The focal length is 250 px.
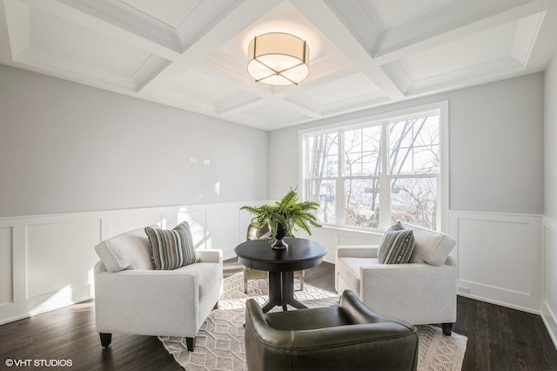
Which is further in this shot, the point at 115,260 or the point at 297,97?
the point at 297,97

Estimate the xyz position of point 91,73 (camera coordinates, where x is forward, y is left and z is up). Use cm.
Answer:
(280, 207, 124)

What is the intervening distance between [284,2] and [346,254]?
244 centimetres

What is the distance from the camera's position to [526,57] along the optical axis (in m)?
2.35

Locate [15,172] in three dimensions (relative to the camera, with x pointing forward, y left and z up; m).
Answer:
(2.53, 2.64, 0.14)

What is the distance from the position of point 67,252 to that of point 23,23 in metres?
2.21

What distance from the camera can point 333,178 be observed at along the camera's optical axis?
14.5 ft

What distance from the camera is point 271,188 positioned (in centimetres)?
526

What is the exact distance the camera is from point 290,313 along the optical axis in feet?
5.32

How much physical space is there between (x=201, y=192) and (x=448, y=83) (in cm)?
373

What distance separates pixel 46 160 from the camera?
8.87ft

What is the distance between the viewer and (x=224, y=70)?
2.68 metres

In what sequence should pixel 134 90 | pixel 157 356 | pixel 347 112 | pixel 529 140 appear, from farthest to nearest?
1. pixel 347 112
2. pixel 134 90
3. pixel 529 140
4. pixel 157 356

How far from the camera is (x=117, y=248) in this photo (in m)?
2.05

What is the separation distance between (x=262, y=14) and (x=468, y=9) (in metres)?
1.47

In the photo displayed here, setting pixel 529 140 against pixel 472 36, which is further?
pixel 529 140

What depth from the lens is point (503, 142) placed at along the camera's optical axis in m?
2.77

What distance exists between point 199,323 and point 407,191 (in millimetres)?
3094

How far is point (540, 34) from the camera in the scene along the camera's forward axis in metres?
1.99

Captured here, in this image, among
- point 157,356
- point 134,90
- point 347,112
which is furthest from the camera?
point 347,112

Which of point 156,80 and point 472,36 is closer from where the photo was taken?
point 472,36

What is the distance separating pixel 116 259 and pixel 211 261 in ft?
3.17

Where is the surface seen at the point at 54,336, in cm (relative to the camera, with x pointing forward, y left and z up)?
(220, 195, -132)
